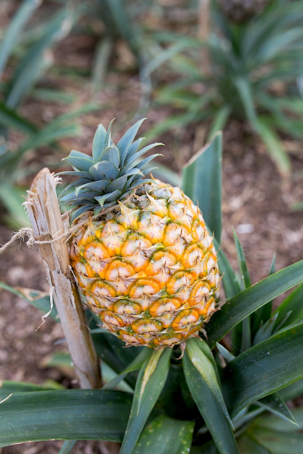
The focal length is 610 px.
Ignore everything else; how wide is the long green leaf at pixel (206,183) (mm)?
44 mm

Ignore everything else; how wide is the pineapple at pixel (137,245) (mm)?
120 mm

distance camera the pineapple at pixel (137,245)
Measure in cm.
50.4 cm

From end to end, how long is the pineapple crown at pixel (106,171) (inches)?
4.1 in

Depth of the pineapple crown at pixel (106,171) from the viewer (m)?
0.520 m

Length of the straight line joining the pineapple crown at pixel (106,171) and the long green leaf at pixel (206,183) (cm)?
17.3 cm

